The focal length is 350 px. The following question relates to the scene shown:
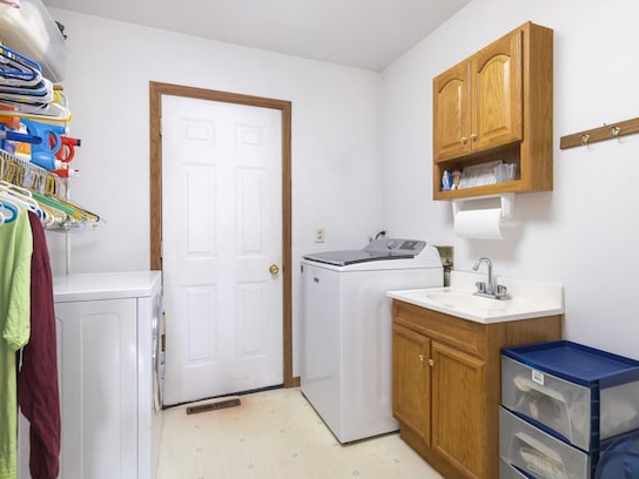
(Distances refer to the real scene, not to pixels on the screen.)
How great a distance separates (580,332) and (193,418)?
2.25m

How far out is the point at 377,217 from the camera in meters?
2.98

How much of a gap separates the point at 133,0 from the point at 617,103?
8.34 feet

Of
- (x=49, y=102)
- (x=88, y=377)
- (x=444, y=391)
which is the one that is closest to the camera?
(x=49, y=102)

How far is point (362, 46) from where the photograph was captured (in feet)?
8.43

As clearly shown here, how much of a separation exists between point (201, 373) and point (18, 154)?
1.78 m

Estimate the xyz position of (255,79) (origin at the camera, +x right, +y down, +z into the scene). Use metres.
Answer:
(-0.48, -1.20, 2.58)

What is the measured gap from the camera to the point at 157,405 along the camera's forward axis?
182 cm

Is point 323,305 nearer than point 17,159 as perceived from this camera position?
No

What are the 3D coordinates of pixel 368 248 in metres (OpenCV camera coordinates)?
(0.36, 0.07, 2.58)

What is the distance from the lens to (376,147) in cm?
297

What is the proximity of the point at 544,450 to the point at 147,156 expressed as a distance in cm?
262

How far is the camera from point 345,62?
2.81 m

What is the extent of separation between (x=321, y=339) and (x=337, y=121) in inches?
68.2

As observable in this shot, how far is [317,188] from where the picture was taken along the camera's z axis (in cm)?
277

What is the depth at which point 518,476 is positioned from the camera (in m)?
1.39

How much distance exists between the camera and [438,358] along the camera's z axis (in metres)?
1.71

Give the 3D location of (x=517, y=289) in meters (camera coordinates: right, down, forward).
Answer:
(1.03, 0.26, 1.80)

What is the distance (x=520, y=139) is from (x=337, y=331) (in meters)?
1.36

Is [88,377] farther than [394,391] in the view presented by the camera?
No

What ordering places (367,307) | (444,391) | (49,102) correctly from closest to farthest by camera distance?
(49,102) < (444,391) < (367,307)

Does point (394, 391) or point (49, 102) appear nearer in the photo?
point (49, 102)

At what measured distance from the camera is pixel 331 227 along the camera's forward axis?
281cm
